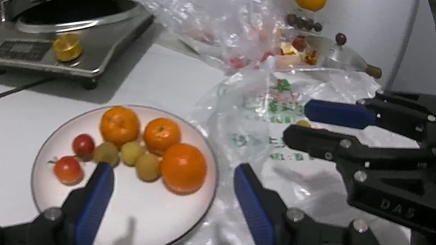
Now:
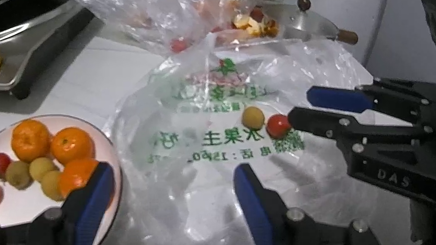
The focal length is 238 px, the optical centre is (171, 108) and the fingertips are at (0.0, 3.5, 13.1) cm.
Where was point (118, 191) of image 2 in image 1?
[212, 176]
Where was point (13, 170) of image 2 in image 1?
[103, 150]
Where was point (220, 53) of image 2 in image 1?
[277, 74]
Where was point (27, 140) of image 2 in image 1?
[121, 124]
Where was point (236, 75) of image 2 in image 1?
[290, 93]
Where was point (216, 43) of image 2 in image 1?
[274, 65]
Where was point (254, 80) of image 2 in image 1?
[304, 99]
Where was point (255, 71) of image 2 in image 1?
[305, 92]
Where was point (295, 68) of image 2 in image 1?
[337, 93]
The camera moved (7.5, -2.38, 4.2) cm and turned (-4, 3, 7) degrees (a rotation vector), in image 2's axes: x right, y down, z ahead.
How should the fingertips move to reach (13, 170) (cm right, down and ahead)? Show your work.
Match in image 1: (103, 150)
Lens distortion: too large to triangulate
Depth by eye ~ 17.9 cm
Right of the camera ~ -14.7 cm
Down from the camera ~ 5.8 cm
Offset = (right, down, depth) - fingertips = (-14.7, 5.8, 17.9) - (0.0, 3.5, 13.1) = (-14.7, 2.3, 4.8) cm
Would the fingertips close on that exact spot? no
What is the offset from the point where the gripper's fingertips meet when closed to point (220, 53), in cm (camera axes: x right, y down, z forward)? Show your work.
Match in image 1: (277, 74)
Lens distortion: too large to triangulate
Depth by eye ~ 29.9 cm
Right of the camera ~ 6.3 cm
Down from the camera ~ -7.0 cm
Offset = (right, down, depth) - fingertips = (6.3, -7.0, 29.9) - (0.0, 3.5, 13.1) = (6.3, -10.5, 16.8) cm
Would the fingertips close on that exact spot? no
